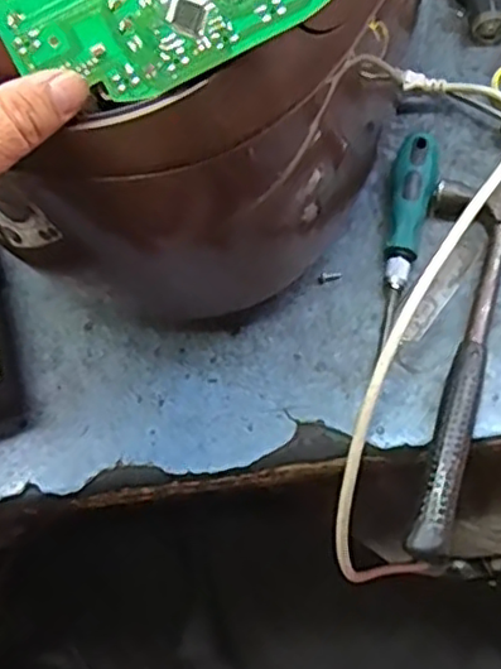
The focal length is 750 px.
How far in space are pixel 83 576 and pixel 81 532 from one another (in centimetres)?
3.1

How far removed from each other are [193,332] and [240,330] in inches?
1.19

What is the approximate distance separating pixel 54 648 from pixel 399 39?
488 millimetres

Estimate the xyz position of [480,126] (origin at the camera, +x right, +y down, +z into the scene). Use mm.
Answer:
(179, -161, 560)

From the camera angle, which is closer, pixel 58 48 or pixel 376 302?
pixel 58 48

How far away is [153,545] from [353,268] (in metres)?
0.241

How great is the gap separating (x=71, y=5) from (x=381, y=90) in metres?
0.282

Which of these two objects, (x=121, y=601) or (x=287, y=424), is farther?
(x=121, y=601)

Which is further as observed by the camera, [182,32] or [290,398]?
[290,398]

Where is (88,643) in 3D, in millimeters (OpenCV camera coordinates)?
(-111, 211, 557)

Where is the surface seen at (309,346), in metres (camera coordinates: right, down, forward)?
(0.038, 0.007, 0.480)

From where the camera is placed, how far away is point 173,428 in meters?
0.459

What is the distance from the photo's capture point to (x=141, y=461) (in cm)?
45.1

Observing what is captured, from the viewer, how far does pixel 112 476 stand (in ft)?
1.479

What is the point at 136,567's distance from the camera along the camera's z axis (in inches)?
21.84

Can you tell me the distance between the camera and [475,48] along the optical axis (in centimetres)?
60.2

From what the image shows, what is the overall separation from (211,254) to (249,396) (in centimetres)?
9.0

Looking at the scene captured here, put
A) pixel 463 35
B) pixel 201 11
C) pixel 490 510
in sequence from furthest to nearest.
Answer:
pixel 490 510 → pixel 463 35 → pixel 201 11

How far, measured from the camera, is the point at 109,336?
501mm

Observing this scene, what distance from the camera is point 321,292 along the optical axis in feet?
1.636

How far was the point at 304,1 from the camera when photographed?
0.275m

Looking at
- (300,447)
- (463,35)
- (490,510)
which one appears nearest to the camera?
(300,447)

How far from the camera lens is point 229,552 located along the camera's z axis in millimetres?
553
